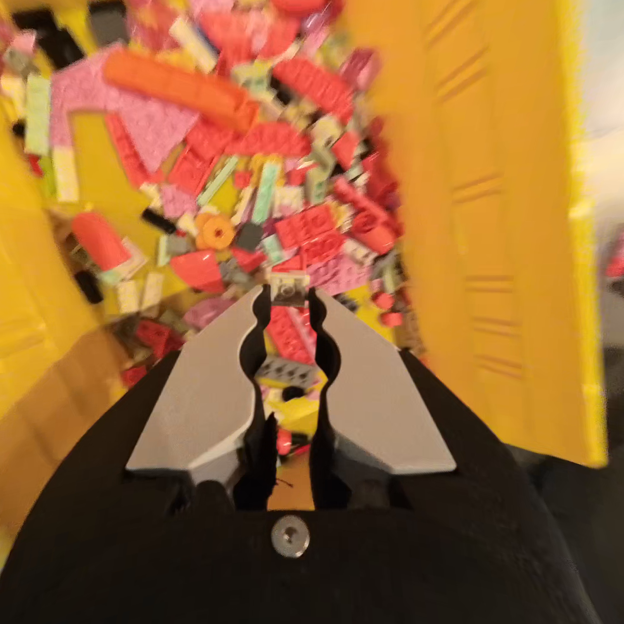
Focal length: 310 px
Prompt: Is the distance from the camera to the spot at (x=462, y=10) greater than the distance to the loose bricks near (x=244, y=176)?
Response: no

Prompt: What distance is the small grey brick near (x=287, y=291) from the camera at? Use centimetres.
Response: Estimated at 14.5 centimetres.

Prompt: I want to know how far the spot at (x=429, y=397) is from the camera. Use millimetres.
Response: 82 millimetres or so.

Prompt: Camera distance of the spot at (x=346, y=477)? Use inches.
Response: Around 2.9 inches.

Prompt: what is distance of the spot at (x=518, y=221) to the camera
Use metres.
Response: About 0.143 metres.

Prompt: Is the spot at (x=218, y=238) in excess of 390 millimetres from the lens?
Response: no

